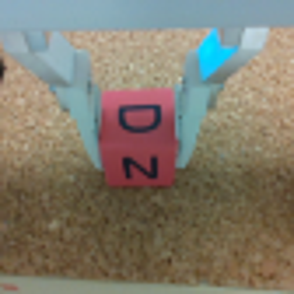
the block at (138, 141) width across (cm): 3
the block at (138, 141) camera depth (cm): 16
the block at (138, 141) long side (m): 0.05
